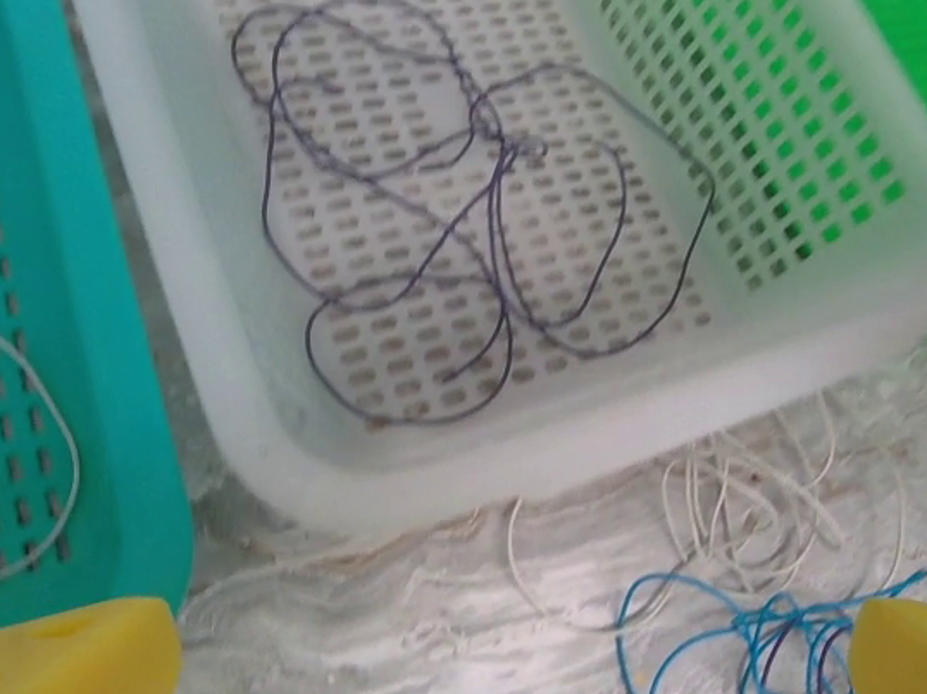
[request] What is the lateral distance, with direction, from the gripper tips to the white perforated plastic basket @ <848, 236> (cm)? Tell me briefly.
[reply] 13.5 cm right, more or less.
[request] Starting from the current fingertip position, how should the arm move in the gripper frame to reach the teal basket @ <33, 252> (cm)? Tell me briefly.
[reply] Estimate: 17.6 cm left, 0.9 cm up and 17.2 cm forward.
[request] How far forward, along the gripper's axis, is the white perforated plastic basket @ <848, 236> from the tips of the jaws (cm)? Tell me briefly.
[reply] 20.0 cm.
